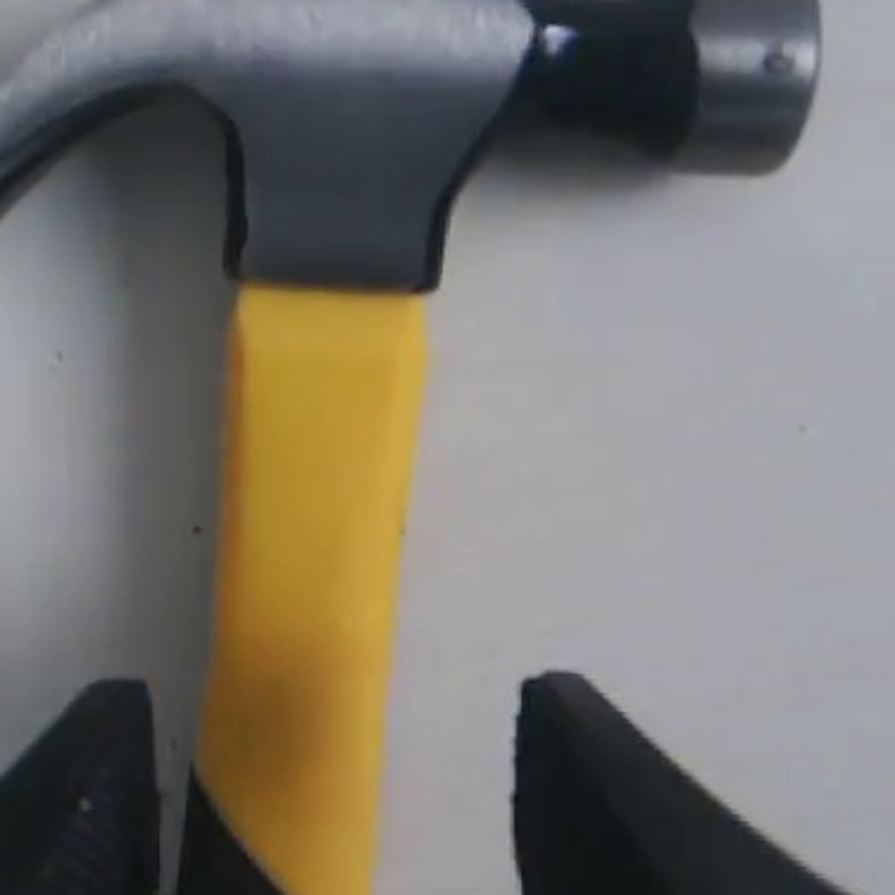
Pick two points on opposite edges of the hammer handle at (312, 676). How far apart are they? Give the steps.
Physical size ≈ 2.3 cm
Opposite edges: (210, 667), (386, 683)
Size in the image = √((386 − 210)² + (683 − 667)²) = 177 px
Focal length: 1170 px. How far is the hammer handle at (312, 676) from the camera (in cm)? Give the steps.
Distance from the camera = focal length × physical size / size in the image = 1170 × 2.3 / 177 = 15.2 cm
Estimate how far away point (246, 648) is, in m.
0.150
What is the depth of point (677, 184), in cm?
15.2
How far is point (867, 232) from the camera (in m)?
0.152
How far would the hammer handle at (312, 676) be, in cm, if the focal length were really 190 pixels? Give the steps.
Distance from the camera = focal length × physical size / size in the image = 190 × 2.3 / 177 = 2.5 cm
